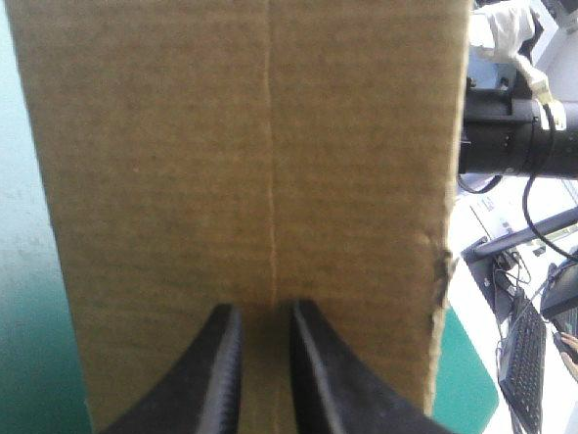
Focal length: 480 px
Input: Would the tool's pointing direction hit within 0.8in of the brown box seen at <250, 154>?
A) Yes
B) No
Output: B) No
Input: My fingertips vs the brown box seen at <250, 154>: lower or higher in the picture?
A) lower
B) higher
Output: A) lower
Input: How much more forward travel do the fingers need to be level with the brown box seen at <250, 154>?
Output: 0.010m
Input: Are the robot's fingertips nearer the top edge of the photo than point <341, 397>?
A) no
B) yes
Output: B) yes
